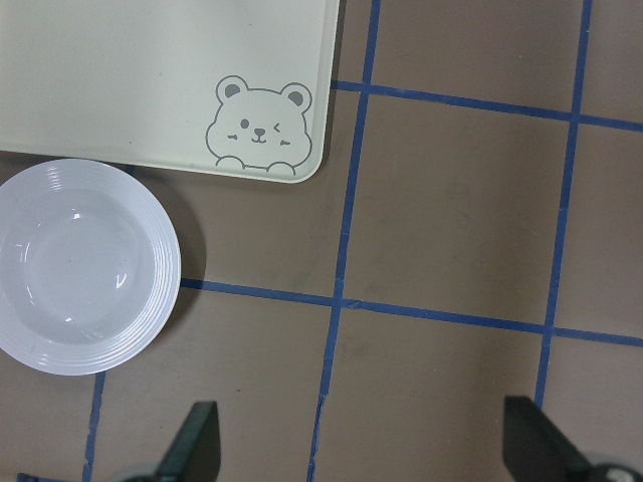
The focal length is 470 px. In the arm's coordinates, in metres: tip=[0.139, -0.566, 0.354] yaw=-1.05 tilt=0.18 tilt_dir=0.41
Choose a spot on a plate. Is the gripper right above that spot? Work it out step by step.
Plate: pixel (75, 265)
Where the gripper would land: (330, 315)
Error right in the image ≈ -0.275 m
Error up in the image ≈ 0.061 m
Image right, in the arm's axes = (cos(yaw), sin(yaw)) = (cos(-1.05), sin(-1.05)) = (0.498, -0.867)
Image up, in the arm's axes = (-sin(yaw), cos(yaw)) = (0.867, 0.498)
Move = error right × image right + error up × image up = -0.275 × (0.498, -0.867) + 0.061 × (0.867, 0.498) = (-0.084, 0.269) m
New position = tip + move = (0.139, -0.566) + (-0.084, 0.269) = (0.055, -0.297) m
Distance to move = √((-0.084)² + 0.269²) = 0.282 m
Lined up (within 0.02 m)? 0.282 ≥ 0.02, so no
